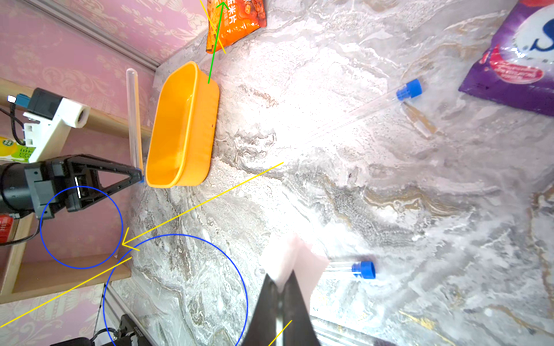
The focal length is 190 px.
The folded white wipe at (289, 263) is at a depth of 0.086 m.
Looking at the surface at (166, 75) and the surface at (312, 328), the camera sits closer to the surface at (312, 328).
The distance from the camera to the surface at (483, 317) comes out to 0.152 m.
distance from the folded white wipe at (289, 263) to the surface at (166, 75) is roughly 0.750 m
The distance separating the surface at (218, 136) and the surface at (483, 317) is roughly 0.421 m.
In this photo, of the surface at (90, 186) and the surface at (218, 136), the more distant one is the surface at (218, 136).
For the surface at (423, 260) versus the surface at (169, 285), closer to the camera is the surface at (423, 260).
